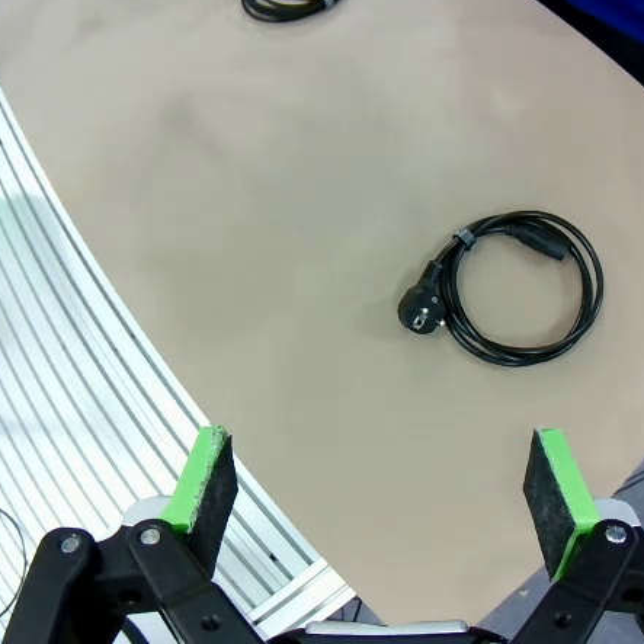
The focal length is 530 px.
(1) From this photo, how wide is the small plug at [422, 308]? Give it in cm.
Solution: 3.3 centimetres
